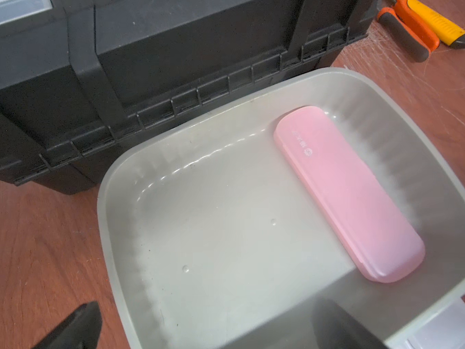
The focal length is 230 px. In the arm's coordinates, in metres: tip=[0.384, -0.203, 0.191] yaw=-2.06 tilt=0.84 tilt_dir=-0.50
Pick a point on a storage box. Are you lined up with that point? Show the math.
Storage box: pixel (52, 88)
Where the gripper would land if it went straight down: (207, 287)
Gap right in the image ≈ -0.105 m
Gap up in the image ≈ 0.122 m
Image right, in the arm's axes = (cos(yaw), sin(yaw)) = (cos(-2.06), sin(-2.06)) = (-0.470, -0.883)
Image up, in the arm's axes = (-sin(yaw), cos(yaw)) = (0.883, -0.470)
Move = gap right × image right + gap up × image up = -0.105 × (-0.470, -0.883) + 0.122 × (0.883, -0.470) = (0.157, 0.035) m
Target = tip + move = (0.384, -0.203) + (0.157, 0.035) = (0.541, -0.168) m
Length of the move = √(0.157² + 0.035²) = 0.161 m
Lined up (within 0.02 m)? 0.161 ≥ 0.02, so no
